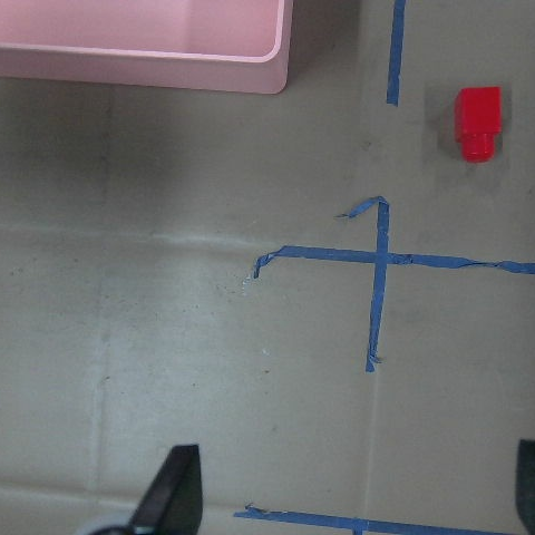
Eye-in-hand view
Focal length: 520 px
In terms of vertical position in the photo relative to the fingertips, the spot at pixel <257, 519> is further down.
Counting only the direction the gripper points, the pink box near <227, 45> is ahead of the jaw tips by 12.8 in.
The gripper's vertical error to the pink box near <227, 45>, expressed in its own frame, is 8.7 in up.
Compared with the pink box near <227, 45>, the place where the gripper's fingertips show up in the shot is lower.
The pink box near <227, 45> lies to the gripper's left.
